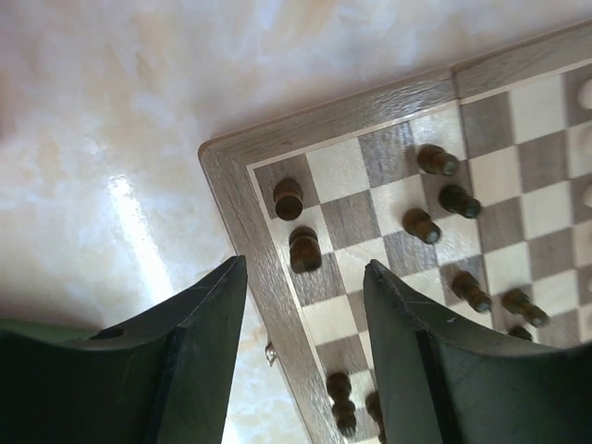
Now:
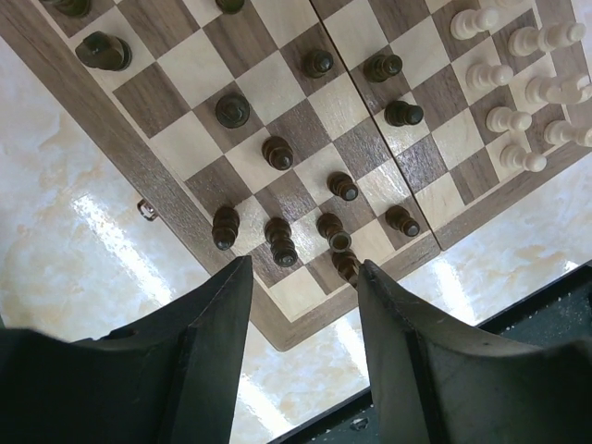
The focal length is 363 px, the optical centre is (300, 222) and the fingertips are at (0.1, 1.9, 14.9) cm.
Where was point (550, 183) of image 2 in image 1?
out of view
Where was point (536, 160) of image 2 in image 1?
out of view
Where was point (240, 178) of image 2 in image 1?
[363, 354]
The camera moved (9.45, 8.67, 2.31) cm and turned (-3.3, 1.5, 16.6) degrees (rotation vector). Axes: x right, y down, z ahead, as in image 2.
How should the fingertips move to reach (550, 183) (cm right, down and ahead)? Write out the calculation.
In image 1: out of view, so can't triangulate
Depth by eye ~ 29.4 cm
Right of the camera ~ 20.6 cm
Down from the camera ~ -3.2 cm
From the fingertips = (right, down, depth) - fingertips = (20.6, -3.2, 29.4) - (0.1, 1.9, 14.9) = (20.5, -5.1, 14.5) cm
If I closed now, would that point be between the fingertips? no
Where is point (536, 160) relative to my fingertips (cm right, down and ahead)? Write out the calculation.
In image 1: out of view, so can't triangulate
Depth by eye ~ 22.5 cm
Right of the camera ~ 14.9 cm
Down from the camera ~ -3.9 cm
From the fingertips = (right, down, depth) - fingertips = (14.9, -3.9, 22.5) - (0.1, 1.9, 14.9) = (14.8, -5.8, 7.6) cm
If I closed now, would that point be between the fingertips? no
